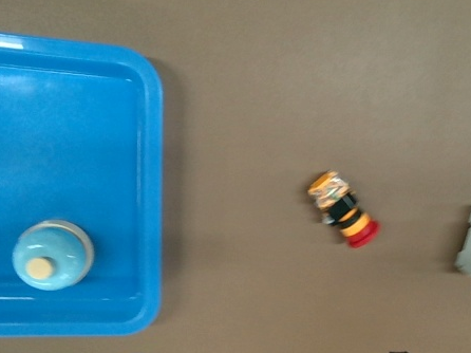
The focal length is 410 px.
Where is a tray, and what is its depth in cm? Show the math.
Position in the image: (58, 117)
Endpoints: (58, 40), (58, 334)
Apparent span = 334 − 40 = 294 px
Physical span ≈ 26.0 cm
Depth = focal length × physical span / apparent span = 410 × 26.0 / 294 = 36.3 cm
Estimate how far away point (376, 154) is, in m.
0.42
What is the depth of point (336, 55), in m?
0.39
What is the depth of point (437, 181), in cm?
44.0
